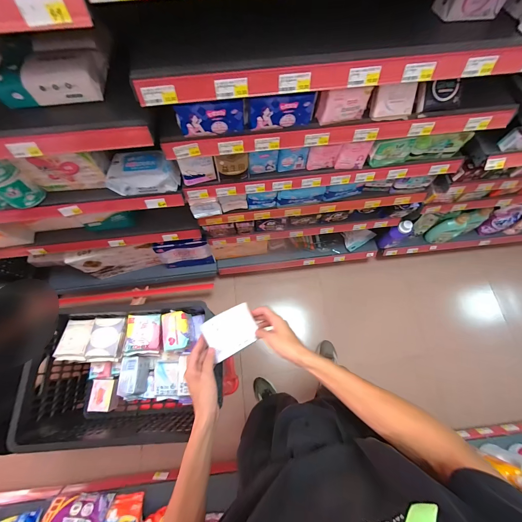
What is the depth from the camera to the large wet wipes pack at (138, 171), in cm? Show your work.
Edge pixels: (105, 177), (179, 171)
Real span across the line of sight ≈ 21.8 cm
Span in the image = √((179 - 105)² + (177 - 171)²) = 74 px
Focal length ≈ 250 px
Depth = focal length · real span / span in the image = 250 · 21.8 / 74 = 73.6 cm
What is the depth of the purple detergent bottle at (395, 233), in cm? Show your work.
Edge pixels: (378, 247), (413, 222)
Real span across the line of sight ≈ 21.7 cm
Span in the image = √((413 - 378)² + (247 - 222)²) = 43 px
Depth = focal length · real span / span in the image = 250 · 21.7 / 43 = 126.2 cm
